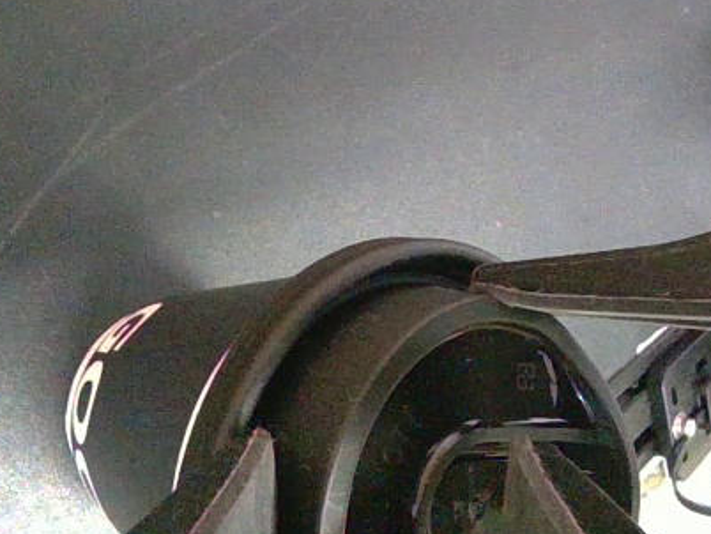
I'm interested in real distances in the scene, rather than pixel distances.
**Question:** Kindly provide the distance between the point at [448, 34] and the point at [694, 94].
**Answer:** 0.213 m

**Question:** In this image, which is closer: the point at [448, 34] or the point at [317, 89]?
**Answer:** the point at [317, 89]

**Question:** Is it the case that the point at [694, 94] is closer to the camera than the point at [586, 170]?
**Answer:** no

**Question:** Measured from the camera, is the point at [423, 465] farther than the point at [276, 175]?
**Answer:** no

